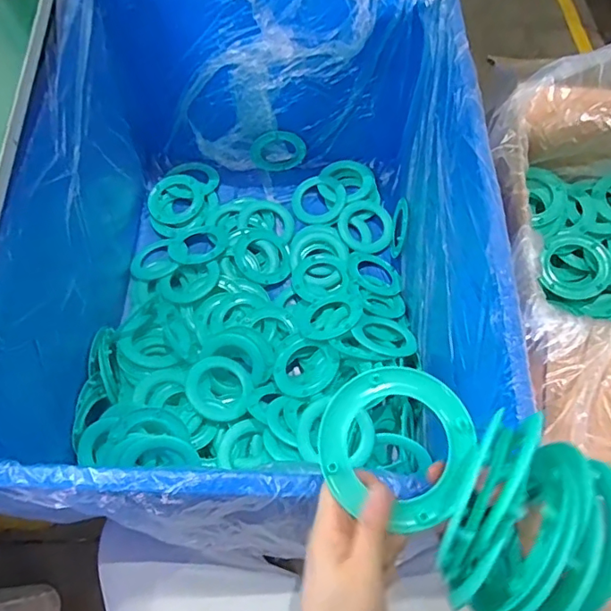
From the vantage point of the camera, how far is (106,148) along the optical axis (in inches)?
31.55

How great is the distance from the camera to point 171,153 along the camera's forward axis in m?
1.03

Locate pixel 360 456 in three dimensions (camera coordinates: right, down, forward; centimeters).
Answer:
(7.4, 20.4, 69.2)

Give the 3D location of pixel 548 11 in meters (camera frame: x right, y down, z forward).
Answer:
(0.863, -1.047, 1.830)

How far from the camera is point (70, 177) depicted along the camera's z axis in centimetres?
66.5

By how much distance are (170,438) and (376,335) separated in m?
0.34

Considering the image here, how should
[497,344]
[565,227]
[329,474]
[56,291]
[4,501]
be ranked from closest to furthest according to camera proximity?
1. [329,474]
2. [4,501]
3. [497,344]
4. [56,291]
5. [565,227]

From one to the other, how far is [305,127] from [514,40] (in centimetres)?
111.5

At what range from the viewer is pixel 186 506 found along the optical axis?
42.7cm

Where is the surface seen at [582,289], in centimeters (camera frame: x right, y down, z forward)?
(41.9, -2.4, 77.7)

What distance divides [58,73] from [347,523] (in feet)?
2.06

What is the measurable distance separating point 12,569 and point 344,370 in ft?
2.95

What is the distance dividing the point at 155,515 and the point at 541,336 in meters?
0.43

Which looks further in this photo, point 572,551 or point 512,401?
point 512,401

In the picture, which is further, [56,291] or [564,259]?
[564,259]

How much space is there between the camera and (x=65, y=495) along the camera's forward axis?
1.387 ft

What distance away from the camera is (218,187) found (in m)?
1.01

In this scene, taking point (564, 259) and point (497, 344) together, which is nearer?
point (497, 344)

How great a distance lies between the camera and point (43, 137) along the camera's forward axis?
0.60 meters

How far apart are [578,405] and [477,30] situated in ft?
5.53

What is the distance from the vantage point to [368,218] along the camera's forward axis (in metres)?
0.98

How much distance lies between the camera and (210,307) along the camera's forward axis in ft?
2.83

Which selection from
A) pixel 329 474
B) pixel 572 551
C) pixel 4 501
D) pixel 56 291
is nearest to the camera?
pixel 572 551
